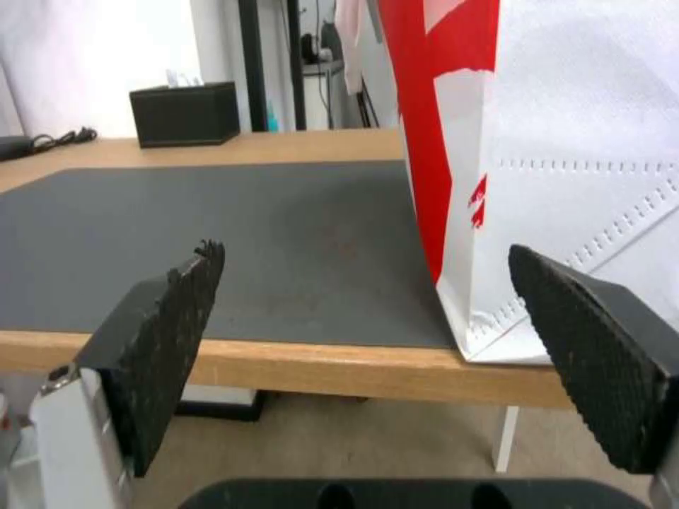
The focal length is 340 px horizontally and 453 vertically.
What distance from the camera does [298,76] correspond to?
1479 millimetres

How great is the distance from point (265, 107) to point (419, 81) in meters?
0.865

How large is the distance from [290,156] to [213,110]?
8.70 inches

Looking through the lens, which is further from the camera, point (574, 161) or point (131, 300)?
point (574, 161)

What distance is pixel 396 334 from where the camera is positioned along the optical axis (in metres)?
0.271

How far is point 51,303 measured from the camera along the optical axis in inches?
12.58

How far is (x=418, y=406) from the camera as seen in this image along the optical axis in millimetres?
1227

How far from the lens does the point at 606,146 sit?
0.757 ft

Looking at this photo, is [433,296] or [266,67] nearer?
[433,296]

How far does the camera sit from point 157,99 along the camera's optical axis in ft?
2.503

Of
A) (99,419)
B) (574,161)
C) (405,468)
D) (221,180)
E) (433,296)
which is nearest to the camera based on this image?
(99,419)

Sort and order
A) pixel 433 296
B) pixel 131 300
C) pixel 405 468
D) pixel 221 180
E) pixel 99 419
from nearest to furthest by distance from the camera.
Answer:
pixel 99 419, pixel 131 300, pixel 433 296, pixel 221 180, pixel 405 468

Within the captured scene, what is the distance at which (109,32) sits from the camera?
0.852 meters

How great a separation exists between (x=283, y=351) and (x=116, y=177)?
527 mm

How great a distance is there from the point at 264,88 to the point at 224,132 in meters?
0.259

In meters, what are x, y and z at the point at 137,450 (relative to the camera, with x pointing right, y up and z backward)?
(-0.046, -0.034, -0.077)

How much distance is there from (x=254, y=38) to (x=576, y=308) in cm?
101.1

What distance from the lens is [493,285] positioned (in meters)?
0.245

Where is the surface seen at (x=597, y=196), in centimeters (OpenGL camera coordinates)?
(17.4, 2.8, -23.4)

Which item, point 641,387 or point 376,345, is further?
point 376,345

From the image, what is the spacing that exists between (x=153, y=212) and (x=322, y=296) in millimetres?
308

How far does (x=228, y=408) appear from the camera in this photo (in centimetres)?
120.9

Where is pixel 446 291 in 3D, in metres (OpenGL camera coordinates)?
(0.081, -0.023, -0.267)
